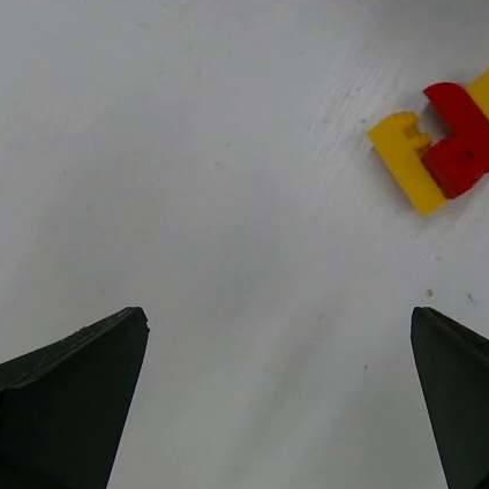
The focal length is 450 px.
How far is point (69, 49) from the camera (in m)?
0.345
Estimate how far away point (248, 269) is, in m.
0.337
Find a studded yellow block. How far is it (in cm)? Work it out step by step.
Location: (398, 141)
Edges: (386, 117), (443, 204)
Apparent size = sqrt((443 - 386)^2 + (204 - 117)^2) = 104 px
Actual size: about 6.3 cm
Distance = focal length * actual size / apparent size = 450 * 6.3 / 104 = 27.3 cm
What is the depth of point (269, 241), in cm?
33.1
